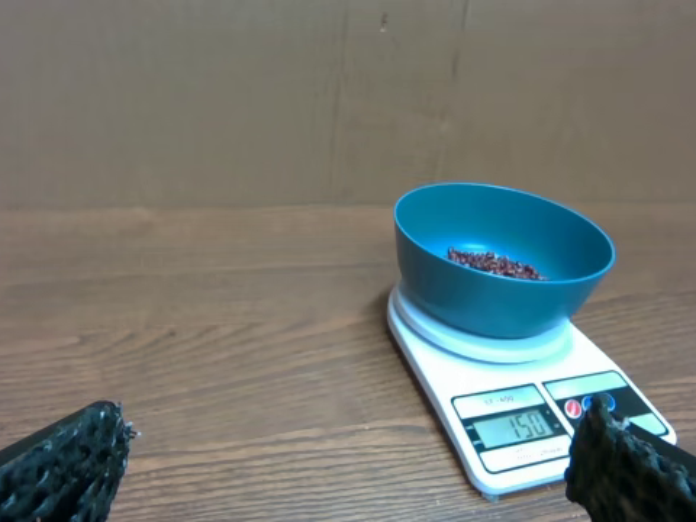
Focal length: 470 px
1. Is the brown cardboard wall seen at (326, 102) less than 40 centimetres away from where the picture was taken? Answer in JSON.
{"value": false}
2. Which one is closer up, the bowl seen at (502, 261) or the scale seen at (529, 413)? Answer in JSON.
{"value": "scale"}
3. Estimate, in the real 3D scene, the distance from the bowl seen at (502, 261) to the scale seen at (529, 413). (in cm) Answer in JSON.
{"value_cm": 15.5}
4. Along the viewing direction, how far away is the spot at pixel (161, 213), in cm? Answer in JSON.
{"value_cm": 56.6}
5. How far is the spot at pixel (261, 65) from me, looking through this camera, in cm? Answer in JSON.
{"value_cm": 53.6}
